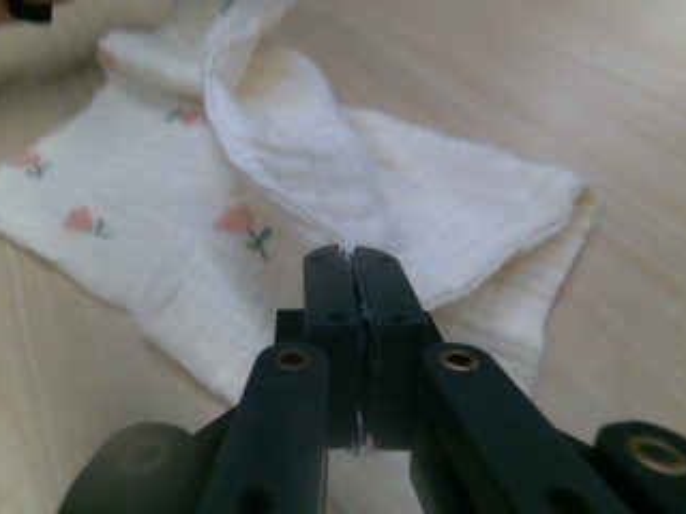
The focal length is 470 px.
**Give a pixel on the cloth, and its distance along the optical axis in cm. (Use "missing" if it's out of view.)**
(344,204), 18.2 cm

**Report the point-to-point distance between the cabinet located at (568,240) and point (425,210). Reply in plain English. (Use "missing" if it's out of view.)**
missing

